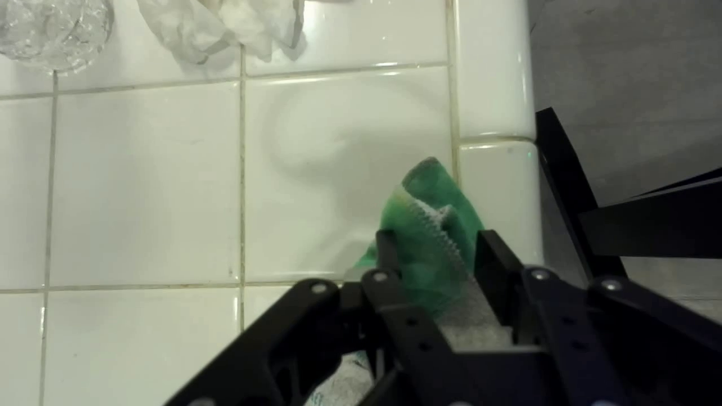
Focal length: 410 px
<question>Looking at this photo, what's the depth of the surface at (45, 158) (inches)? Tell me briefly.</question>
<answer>Somewhere near 9.5 in.</answer>
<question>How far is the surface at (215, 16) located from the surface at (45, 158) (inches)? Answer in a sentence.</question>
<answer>It's about 5.1 in.</answer>
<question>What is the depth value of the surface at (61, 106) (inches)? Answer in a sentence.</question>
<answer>The surface at (61, 106) sits about 9.6 in away.</answer>
